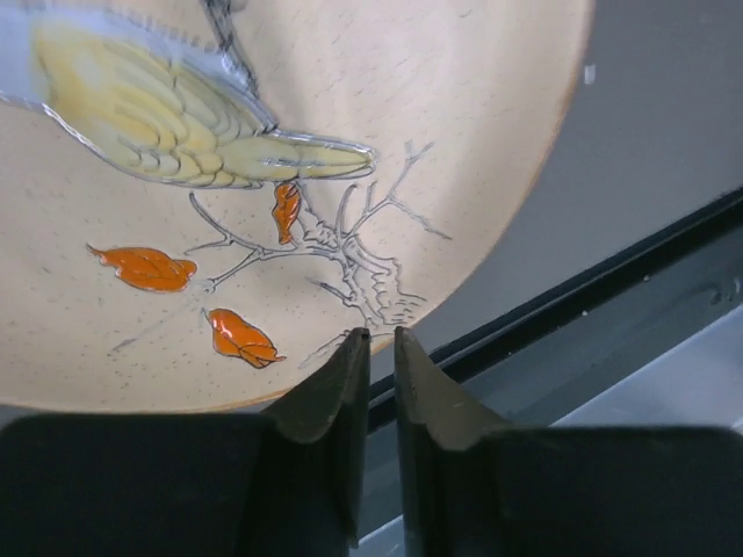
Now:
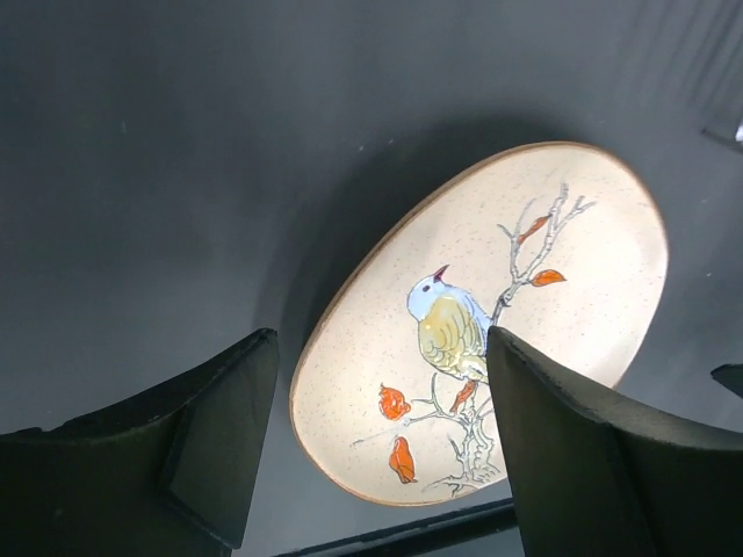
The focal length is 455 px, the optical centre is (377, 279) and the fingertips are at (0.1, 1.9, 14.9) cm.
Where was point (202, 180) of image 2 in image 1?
out of view
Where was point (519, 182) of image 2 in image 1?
out of view
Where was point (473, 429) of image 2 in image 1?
[349, 255]
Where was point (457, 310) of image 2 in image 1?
[118, 57]
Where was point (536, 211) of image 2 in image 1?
out of view
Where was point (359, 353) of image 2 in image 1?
out of view
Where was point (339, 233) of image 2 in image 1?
out of view
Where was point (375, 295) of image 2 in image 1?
out of view
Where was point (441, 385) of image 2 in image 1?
[224, 210]
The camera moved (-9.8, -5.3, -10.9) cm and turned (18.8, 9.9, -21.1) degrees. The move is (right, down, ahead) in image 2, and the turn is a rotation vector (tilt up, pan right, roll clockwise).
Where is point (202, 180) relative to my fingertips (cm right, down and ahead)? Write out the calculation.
Same point in image 1: out of view, so can't triangulate
Estimated depth ≈ 15.1 cm
Right of the camera = (x - centre x) * depth / focal length = (202 - 377) * 15.1 / 455 = -5.8 cm
Down from the camera = (y - centre y) * depth / focal length = (180 - 279) * 15.1 / 455 = -3.3 cm
Offset = (right, down, depth) - fingertips = (-5.8, -3.3, 15.1) - (0.1, 1.9, 14.9) = (-5.9, -5.2, 0.2) cm
If I closed now, would that point be between the fingertips? no
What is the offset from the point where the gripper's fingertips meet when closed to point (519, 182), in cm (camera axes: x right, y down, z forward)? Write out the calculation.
Same point in image 1: out of view, so can't triangulate
Estimated depth ≈ 18.1 cm
Right of the camera = (x - centre x) * depth / focal length = (519 - 377) * 18.1 / 455 = 5.6 cm
Down from the camera = (y - centre y) * depth / focal length = (182 - 279) * 18.1 / 455 = -3.9 cm
Offset = (right, down, depth) - fingertips = (5.6, -3.9, 18.1) - (0.1, 1.9, 14.9) = (5.5, -5.8, 3.2) cm
If I closed now, would that point be between the fingertips? no
